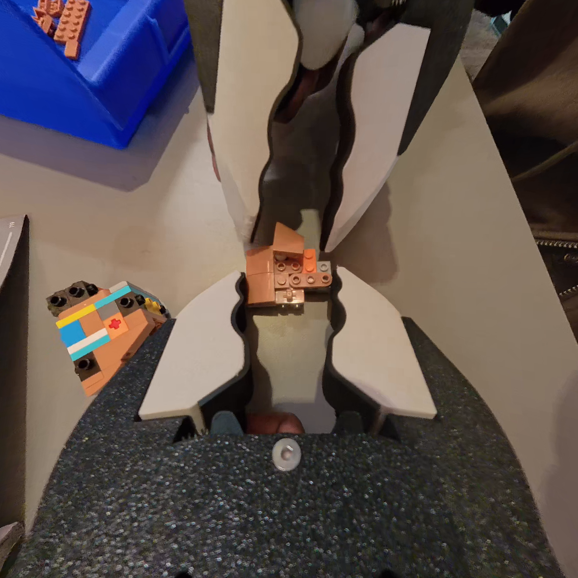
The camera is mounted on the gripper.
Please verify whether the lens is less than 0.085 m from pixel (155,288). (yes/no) no
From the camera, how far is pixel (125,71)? Its depth is about 132 mm.
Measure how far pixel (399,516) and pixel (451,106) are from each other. I'd say 281 mm.
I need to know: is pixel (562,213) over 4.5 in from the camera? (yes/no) yes
